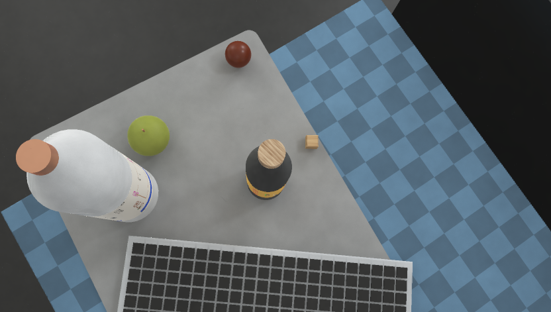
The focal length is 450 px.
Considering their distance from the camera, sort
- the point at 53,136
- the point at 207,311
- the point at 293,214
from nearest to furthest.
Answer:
the point at 53,136 < the point at 207,311 < the point at 293,214

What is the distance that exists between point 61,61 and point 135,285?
3.608ft

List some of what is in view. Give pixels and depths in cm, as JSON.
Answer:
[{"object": "block", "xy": [311, 142], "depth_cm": 70.4}, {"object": "bottle", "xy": [87, 177], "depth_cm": 43.9}, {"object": "keyboard", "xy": [257, 281], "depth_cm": 66.2}, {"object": "ball", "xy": [238, 54], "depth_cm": 70.3}]

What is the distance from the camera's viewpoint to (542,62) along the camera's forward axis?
0.710m

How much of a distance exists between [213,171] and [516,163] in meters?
0.627

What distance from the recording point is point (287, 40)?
1.541 m

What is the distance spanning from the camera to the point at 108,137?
27.90 inches

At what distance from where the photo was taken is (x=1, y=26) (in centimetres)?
149.9

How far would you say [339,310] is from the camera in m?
0.660

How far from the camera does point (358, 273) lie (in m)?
0.674

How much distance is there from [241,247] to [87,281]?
0.237 meters

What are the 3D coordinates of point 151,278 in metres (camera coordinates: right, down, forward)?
(-0.182, 0.180, 0.655)

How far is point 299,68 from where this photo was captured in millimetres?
749

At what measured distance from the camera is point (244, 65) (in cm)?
72.1

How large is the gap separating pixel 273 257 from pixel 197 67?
1.090 ft

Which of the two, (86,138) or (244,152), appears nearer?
(86,138)

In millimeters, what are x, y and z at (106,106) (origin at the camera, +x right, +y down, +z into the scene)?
(-273, -80, 718)

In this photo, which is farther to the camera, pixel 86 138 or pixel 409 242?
pixel 409 242
